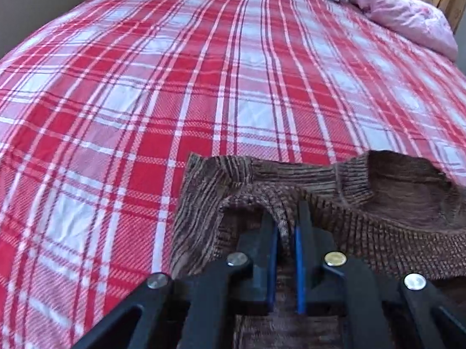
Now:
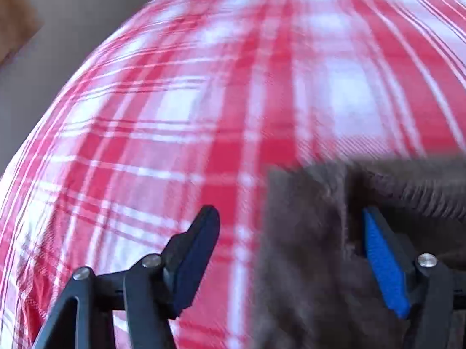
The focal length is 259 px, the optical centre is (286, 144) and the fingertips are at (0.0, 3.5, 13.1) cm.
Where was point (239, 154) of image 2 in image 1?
[166, 144]
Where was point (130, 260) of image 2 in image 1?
[71, 214]
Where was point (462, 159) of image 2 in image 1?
[330, 170]
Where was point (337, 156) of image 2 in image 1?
[237, 155]
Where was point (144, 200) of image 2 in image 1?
[87, 167]
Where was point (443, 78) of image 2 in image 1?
[330, 116]
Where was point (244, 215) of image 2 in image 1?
[167, 187]
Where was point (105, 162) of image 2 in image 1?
[52, 132]
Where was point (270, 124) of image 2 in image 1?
[191, 126]
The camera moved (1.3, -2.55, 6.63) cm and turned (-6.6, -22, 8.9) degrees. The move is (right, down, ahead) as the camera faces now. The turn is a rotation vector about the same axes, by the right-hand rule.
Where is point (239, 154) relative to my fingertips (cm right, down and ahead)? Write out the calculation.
Same point in image 1: (166, 144)
Lens distortion: too large to triangulate
Depth by eye ≈ 19.2 cm
Right of the camera = (x - centre x) * depth / focal length = (239 - 286) * 19.2 / 259 = -3.5 cm
Down from the camera = (y - centre y) * depth / focal length = (154 - 144) * 19.2 / 259 = 0.7 cm
From the fingertips = (right, down, depth) - fingertips = (-3.5, 0.7, 19.2) - (0.0, 3.5, 13.1) = (-3.5, -2.8, 6.1) cm
If I closed now, would that point be between the fingertips? no
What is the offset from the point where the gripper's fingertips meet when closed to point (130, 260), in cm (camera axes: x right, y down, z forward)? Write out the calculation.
Same point in image 1: (71, 214)
Lens distortion: too large to triangulate
Depth by eye ≈ 14.3 cm
Right of the camera ≈ -10.9 cm
Down from the camera ≈ 8.1 cm
From the fingertips = (right, down, depth) - fingertips = (-10.9, 8.1, 14.3) - (0.0, 3.5, 13.1) = (-10.9, 4.6, 1.2) cm
If I closed now, would that point be between the fingertips? no
